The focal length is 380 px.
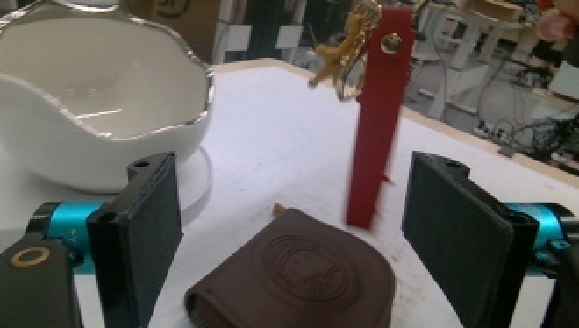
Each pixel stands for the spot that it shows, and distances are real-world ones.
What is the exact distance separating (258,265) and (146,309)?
4.91 inches

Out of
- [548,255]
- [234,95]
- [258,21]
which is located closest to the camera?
[548,255]

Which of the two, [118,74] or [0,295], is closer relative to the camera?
[0,295]

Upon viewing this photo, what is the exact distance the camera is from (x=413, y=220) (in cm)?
11.0

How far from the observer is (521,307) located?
268mm

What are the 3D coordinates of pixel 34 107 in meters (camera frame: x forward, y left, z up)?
(0.180, 0.127, 0.028)

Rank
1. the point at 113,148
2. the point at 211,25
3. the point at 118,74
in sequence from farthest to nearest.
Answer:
the point at 211,25 → the point at 118,74 → the point at 113,148

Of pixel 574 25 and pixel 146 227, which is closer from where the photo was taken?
pixel 146 227

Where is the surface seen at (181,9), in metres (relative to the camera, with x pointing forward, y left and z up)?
(2.443, 0.701, 1.000)

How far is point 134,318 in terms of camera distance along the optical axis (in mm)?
74

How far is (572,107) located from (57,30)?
10.300 ft

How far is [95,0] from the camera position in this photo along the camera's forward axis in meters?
0.241

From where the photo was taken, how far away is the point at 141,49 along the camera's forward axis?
276 mm

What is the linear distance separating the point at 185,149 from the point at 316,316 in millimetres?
124

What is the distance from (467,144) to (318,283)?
1.381 ft

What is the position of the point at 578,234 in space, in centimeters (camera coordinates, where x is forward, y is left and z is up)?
(7.7, -5.5, -1.4)

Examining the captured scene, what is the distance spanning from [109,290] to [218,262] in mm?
164

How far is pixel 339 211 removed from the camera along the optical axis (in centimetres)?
31.5

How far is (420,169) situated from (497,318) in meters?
0.040

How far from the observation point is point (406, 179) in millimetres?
396

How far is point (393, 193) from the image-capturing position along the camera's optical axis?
0.364 m

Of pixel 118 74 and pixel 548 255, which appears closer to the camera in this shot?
pixel 548 255

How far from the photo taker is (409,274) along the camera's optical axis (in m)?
0.267
